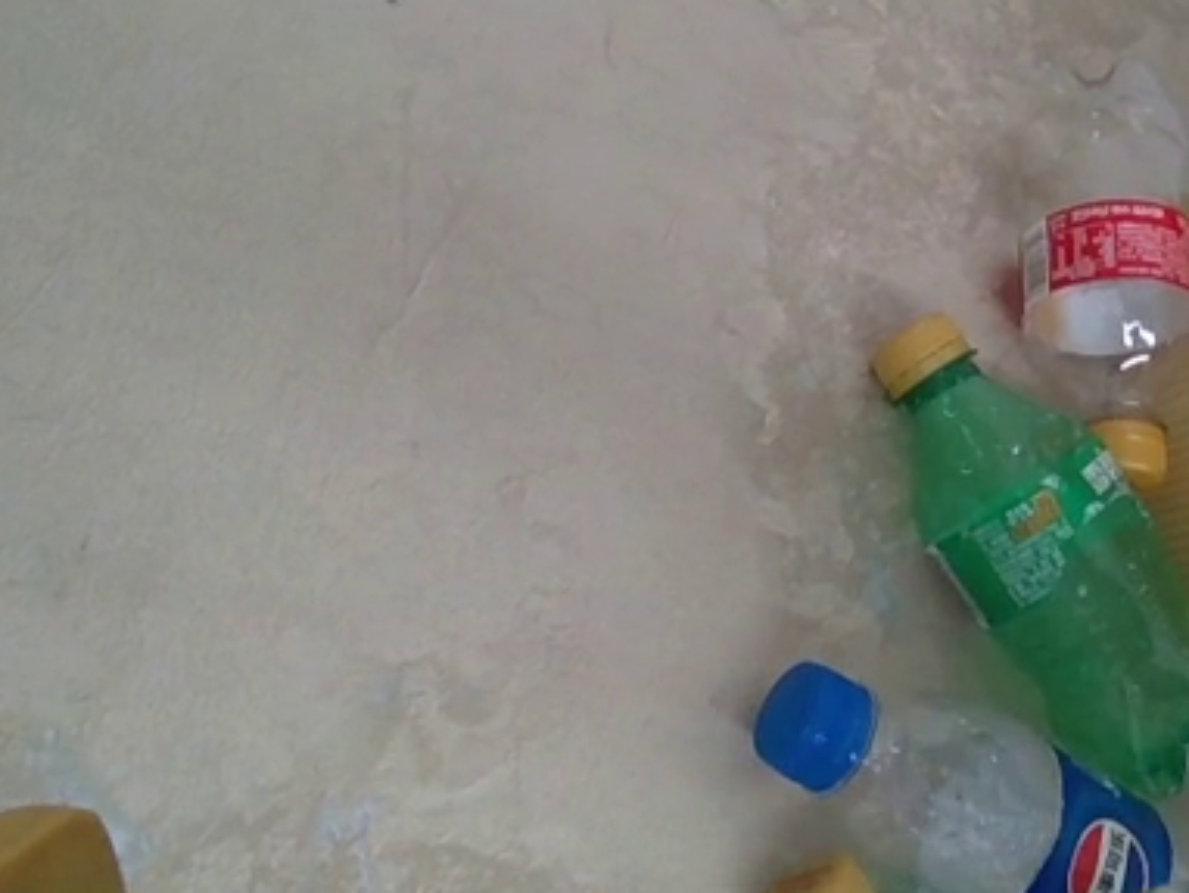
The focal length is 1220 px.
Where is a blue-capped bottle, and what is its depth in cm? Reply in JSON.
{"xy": [975, 819], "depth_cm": 31.6}
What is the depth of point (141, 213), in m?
0.287
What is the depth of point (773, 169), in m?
0.407
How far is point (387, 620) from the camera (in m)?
0.291
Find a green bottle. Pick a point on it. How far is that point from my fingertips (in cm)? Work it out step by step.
Where the fingertips would meet: at (713, 848), depth ≈ 9.4 cm
Green bottle: at (1031, 514), depth ≈ 36.0 cm
Forward = object depth - fingertip depth = 36.0 - 9.4 = 26.6 cm
Right of the fingertips ≈ 9.7 cm
Down from the fingertips ≈ -0.2 cm
Total distance = √(forward² + right² + down²) = √(26.6² + 9.7² + (-0.2)²) = 28.3 cm
